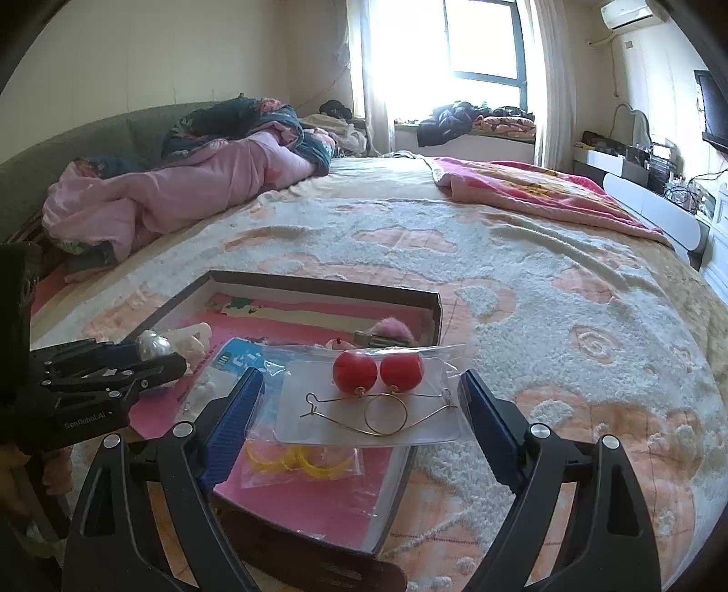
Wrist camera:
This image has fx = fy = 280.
(1) What is the distance between the camera and the spot at pixel (161, 421)?
a) 40.2 centimeters
b) 3.8 centimeters
c) 8.4 centimeters
d) 18.4 centimeters
Solution: d)
(2) Less than 100 centimeters from the camera: is that where the pink blanket located at (523, 191) is?
a) No
b) Yes
Solution: b)
(3) How much distance separates the camera from the spot at pixel (455, 86)?
a) 106.2 centimeters
b) 230.2 centimeters
Solution: b)
(4) How far is the pink blanket located at (523, 191) away from the spot at pixel (273, 405)?
a) 157.5 centimeters
b) 77.5 centimeters
c) 18.8 centimeters
d) 38.2 centimeters
Solution: b)
(5) Okay, how far behind the spot at pixel (520, 438) does the spot at pixel (241, 330) sit?
a) 22.2 centimeters
b) 14.1 centimeters
Solution: a)
(6) Please report the distance between the lens and the spot at pixel (182, 390).
a) 21.5 centimeters
b) 76.3 centimeters
c) 40.5 centimeters
d) 143.8 centimeters
Solution: a)
(7) what is distance of the spot at pixel (174, 318) to the camera
a) 55.6 centimeters
b) 105.9 centimeters
c) 29.2 centimeters
Solution: c)
